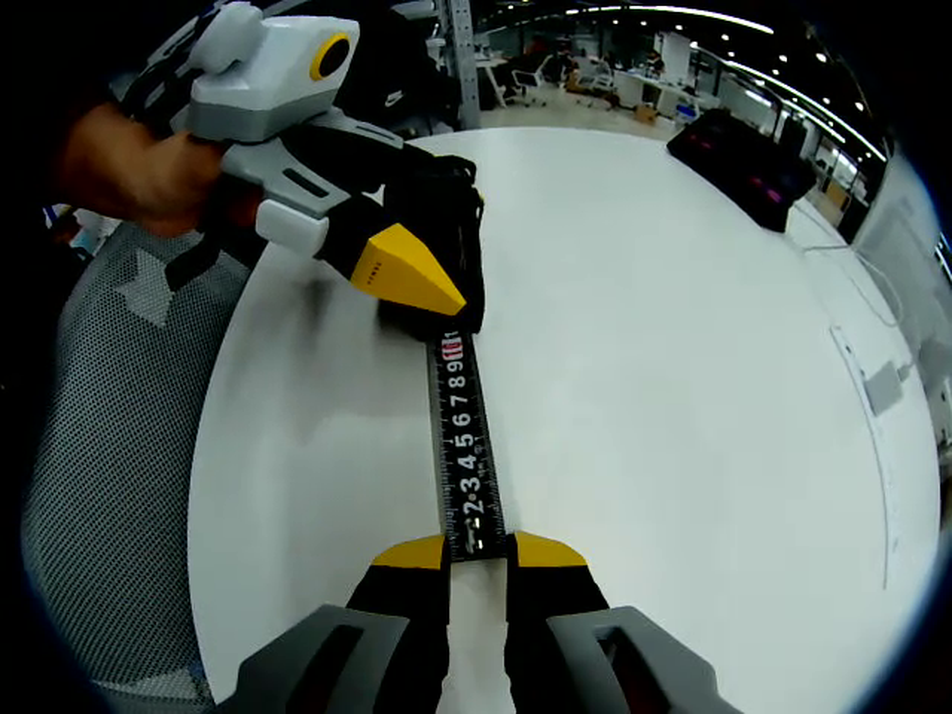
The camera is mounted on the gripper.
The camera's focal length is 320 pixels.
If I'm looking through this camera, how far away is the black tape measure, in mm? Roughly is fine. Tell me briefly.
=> Somewhere near 108 millimeters.
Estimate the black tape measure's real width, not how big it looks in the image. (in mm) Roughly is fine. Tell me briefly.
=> I'd estimate 22 millimeters.
